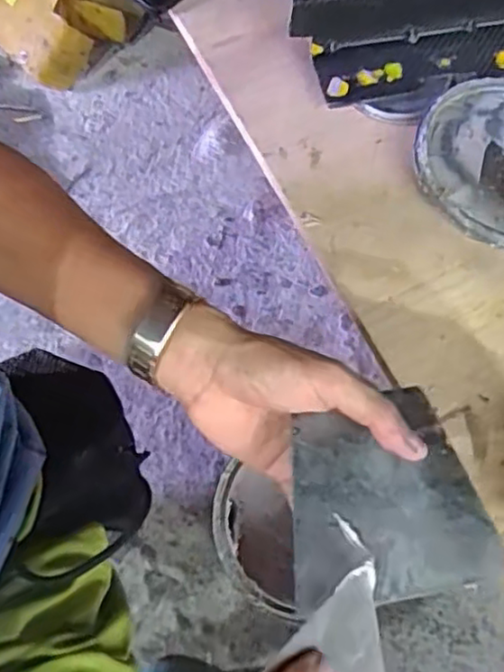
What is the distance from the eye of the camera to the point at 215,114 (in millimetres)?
1010

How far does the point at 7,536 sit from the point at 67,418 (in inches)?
5.27

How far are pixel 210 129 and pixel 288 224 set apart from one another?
210mm

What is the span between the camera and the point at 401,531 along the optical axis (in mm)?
344

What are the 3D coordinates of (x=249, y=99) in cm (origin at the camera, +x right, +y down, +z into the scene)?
(-0.2, -20.3, 53.9)

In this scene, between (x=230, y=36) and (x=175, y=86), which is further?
(x=175, y=86)

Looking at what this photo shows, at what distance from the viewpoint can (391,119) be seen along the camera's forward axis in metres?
0.533

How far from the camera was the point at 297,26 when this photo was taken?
51.2 centimetres

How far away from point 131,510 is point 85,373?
0.420 ft

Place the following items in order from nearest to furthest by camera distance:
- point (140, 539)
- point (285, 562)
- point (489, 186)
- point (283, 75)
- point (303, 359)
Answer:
point (303, 359) → point (489, 186) → point (283, 75) → point (285, 562) → point (140, 539)

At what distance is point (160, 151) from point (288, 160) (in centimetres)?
52.7

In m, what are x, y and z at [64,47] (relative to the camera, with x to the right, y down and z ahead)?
(-0.295, -0.454, 0.979)

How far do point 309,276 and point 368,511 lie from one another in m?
0.596

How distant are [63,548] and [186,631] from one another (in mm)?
358

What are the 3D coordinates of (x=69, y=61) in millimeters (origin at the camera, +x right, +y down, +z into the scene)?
(-287, -433, 985)

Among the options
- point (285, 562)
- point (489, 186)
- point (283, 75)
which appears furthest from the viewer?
point (285, 562)

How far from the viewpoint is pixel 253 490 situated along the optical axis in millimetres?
732

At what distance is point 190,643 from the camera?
0.774 m

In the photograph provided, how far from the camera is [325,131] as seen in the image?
1.736 ft

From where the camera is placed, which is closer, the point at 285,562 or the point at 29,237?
the point at 29,237

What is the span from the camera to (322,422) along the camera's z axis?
364 mm

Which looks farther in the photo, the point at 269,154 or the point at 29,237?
the point at 269,154

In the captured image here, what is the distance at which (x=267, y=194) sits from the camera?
967 mm
